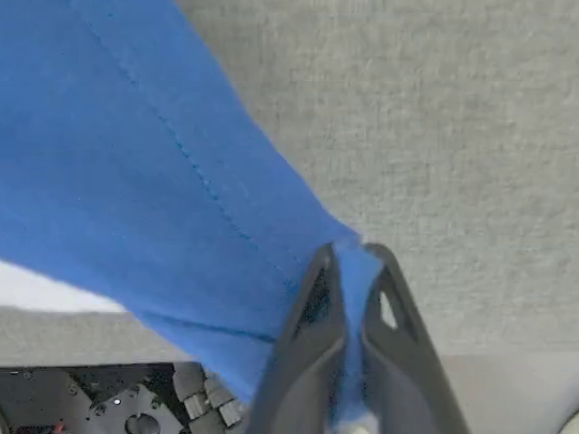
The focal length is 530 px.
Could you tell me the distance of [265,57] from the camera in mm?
135

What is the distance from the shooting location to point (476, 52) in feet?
0.446

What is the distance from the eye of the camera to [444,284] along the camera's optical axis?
158 millimetres

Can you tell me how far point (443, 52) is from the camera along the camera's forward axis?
136mm

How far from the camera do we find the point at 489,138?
143mm

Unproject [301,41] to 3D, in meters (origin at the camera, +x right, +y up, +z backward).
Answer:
(0.003, 0.044, -0.134)

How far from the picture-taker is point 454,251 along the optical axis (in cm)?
15.4

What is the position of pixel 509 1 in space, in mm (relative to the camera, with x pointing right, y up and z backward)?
(57, 56, -132)

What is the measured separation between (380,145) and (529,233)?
0.180ft

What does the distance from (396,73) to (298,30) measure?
0.090 ft

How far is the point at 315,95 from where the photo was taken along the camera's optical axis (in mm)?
138

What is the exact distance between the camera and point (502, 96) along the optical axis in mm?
139

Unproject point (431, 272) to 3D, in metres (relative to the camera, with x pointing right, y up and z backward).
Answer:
(0.043, -0.017, -0.156)

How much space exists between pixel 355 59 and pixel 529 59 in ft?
0.156

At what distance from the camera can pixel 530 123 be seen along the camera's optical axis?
5.58 inches
